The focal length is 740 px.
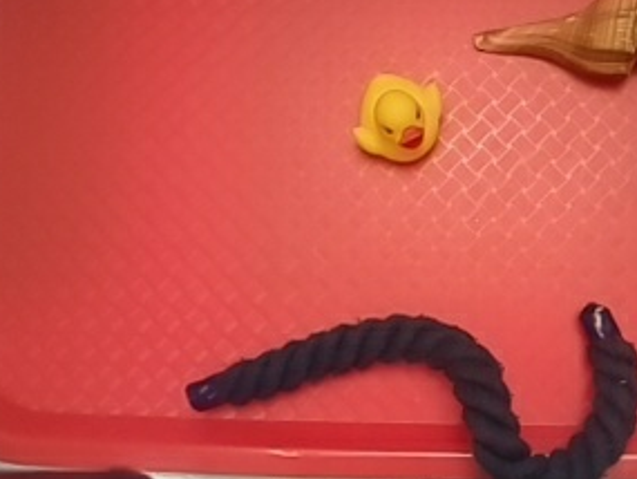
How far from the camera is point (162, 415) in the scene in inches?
11.70

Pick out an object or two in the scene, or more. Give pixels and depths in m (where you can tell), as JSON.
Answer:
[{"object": "yellow duck", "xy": [396, 115], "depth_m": 0.273}, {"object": "red tray", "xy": [155, 153], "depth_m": 0.311}, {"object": "tan spiral seashell", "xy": [602, 32], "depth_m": 0.263}, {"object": "dark blue rope", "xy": [463, 357]}]

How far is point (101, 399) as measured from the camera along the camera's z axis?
11.89 inches

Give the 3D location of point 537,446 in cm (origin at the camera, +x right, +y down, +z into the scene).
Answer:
(8.1, 7.7, 26.6)

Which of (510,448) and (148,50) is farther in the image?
(148,50)

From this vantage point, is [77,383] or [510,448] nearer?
[510,448]

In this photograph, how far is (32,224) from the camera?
316mm

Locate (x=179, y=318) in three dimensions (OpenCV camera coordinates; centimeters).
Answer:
(-5.5, 3.1, 30.0)

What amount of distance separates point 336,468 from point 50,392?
119mm

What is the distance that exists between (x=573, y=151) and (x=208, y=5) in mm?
161

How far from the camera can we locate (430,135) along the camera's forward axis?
0.279m

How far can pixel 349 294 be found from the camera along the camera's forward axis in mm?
290

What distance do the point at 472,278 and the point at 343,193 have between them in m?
0.061

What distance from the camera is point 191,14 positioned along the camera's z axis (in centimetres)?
31.5

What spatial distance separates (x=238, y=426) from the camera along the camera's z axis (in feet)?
0.949

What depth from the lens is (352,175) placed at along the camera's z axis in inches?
11.63
